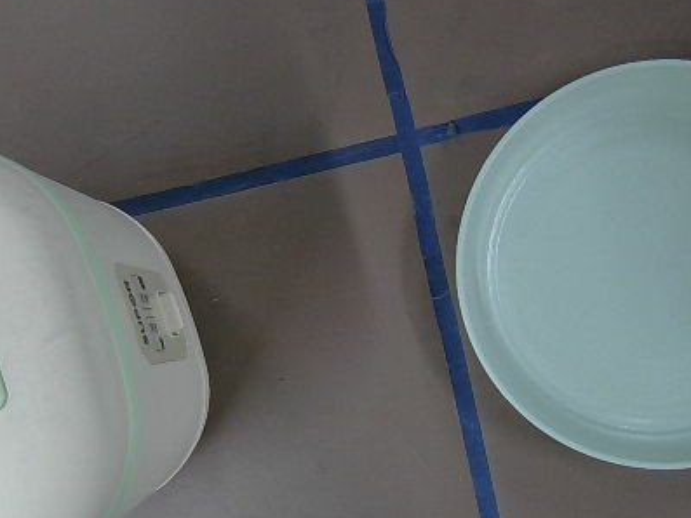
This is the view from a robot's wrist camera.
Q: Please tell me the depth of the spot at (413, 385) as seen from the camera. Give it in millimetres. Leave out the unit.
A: 428
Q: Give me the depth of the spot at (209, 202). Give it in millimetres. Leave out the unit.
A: 443
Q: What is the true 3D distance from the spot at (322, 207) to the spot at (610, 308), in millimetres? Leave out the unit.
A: 159
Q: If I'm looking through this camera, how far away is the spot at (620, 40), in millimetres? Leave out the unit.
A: 429
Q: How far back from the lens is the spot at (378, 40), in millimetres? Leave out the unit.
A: 440
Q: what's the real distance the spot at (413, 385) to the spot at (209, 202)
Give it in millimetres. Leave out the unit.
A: 149
